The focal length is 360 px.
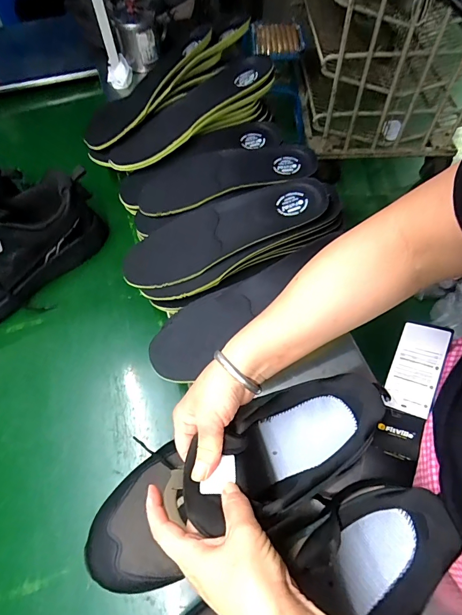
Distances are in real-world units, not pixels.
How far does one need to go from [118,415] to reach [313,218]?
36.9 centimetres

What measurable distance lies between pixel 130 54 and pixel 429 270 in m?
0.971

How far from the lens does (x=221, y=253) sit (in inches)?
19.72

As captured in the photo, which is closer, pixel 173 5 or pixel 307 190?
pixel 307 190

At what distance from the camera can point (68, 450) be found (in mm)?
474

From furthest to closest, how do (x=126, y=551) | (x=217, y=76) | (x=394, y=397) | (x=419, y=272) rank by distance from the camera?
(x=217, y=76) → (x=394, y=397) → (x=126, y=551) → (x=419, y=272)

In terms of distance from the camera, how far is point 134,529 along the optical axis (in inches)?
13.44

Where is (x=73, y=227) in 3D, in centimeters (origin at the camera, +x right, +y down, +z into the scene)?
(-25.1, -12.8, 58.4)

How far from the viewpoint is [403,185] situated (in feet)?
5.895

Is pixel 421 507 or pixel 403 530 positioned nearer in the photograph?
pixel 421 507

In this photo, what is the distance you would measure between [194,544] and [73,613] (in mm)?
258

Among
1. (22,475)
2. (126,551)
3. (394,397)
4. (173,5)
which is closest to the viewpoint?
(126,551)

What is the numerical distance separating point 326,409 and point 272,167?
1.246 ft

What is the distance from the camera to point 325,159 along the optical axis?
1.681 m

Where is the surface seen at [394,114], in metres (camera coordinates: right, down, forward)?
(0.682, -0.803, 1.504)

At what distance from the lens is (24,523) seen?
433 millimetres

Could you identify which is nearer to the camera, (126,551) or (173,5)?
(126,551)

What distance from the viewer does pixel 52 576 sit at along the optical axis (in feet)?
1.321

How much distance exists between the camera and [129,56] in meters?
0.924

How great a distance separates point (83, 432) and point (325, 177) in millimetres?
1670

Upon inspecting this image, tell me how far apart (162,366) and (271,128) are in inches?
17.90

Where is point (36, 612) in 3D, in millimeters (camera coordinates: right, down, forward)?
(-210, 330, 393)

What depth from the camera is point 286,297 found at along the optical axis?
0.318 metres
